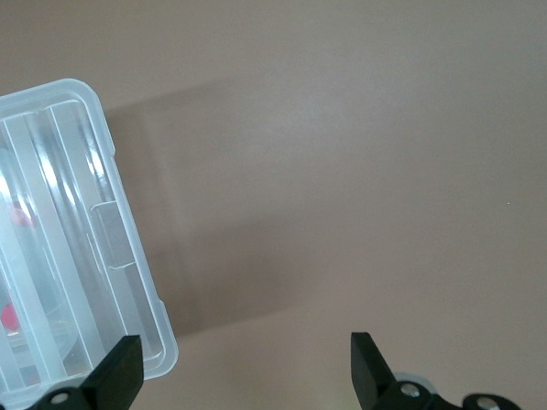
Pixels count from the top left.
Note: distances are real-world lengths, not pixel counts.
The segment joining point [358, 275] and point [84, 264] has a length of 46.3 centimeters.
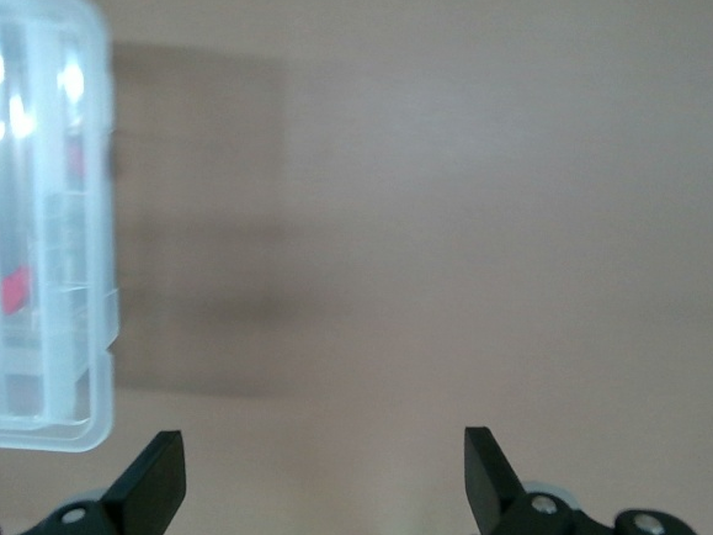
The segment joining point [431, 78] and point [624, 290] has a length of 36.0 centimeters.
